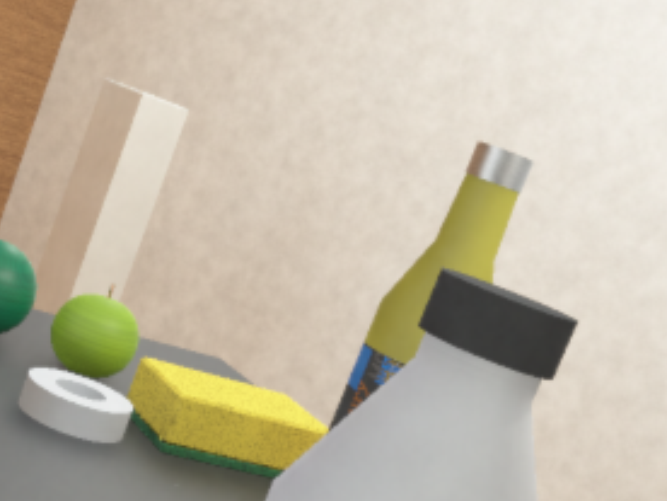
the spot at pixel <102, 332> or the spot at pixel <119, 499> nearer to camera
The spot at pixel <119, 499>.

Depth to the sponge near <221, 419>, please. Give it in inches. No need to be exact.
Approximately 30 in.

The sponge near <221, 419> from the spot at pixel <119, 499>, distance, in inches? No need to be exact.
Approximately 5 in.

how far between the spot at pixel <170, 429> and the spot at pixel <78, 490>
Give it in inches. No need to be exact.
Approximately 5 in.

Say which is more distant from the camera: the spot at pixel <78, 490> or the spot at pixel <170, 429>.
The spot at pixel <170, 429>.

